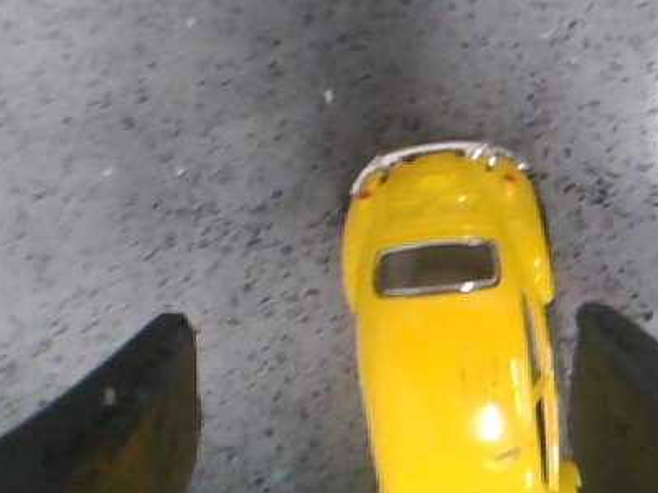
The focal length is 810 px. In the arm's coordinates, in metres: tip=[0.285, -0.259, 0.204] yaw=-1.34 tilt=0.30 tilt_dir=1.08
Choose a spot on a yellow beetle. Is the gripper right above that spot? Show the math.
Yellow beetle: at (447, 266)
Going straight down, the gripper lands at: (423, 309)
Error right in the image ≈ 0.004 m
Error up in the image ≈ 0.008 m
Image right, in the arm's axes = (cos(yaw), sin(yaw)) = (cos(-1.34), sin(-1.34)) = (0.229, -0.973)
Image up, in the arm's axes = (-sin(yaw), cos(yaw)) = (0.973, 0.229)
Move = error right × image right + error up × image up = 0.004 × (0.229, -0.973) + 0.008 × (0.973, 0.229) = (0.009, -0.002) m
Goal = tip + move = (0.285, -0.259) + (0.009, -0.002) = (0.294, -0.261) m
Distance to move = √(0.009² + (-0.002)²) = 0.009 m
Lined up (within 0.02 m)? 0.009 < 0.02, so yes
